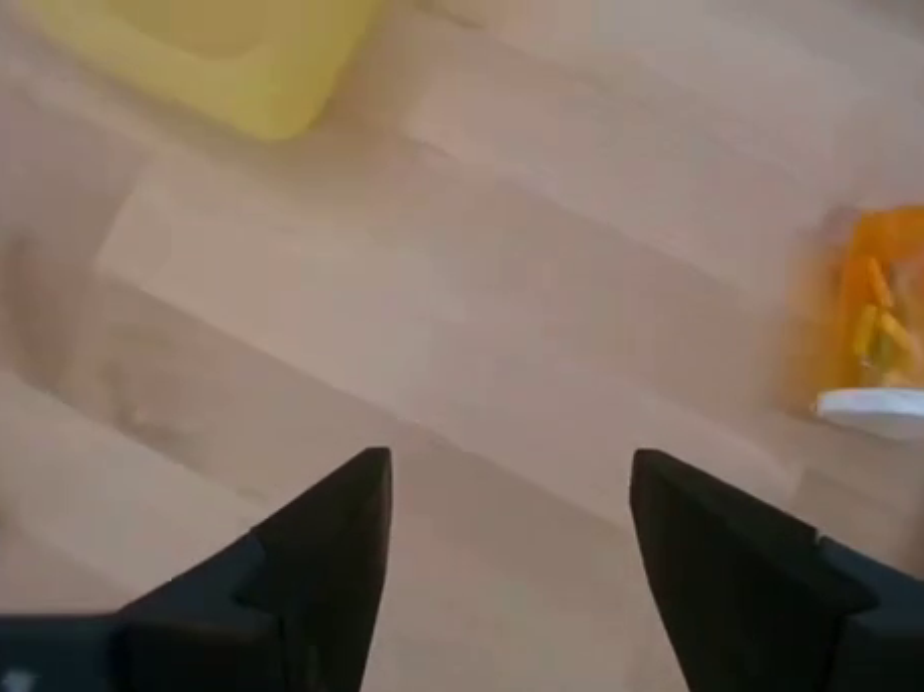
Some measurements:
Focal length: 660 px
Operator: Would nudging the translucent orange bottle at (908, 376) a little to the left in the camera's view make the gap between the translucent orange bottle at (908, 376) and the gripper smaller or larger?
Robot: smaller
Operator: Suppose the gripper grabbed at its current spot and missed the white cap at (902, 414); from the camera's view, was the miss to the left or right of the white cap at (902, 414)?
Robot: left
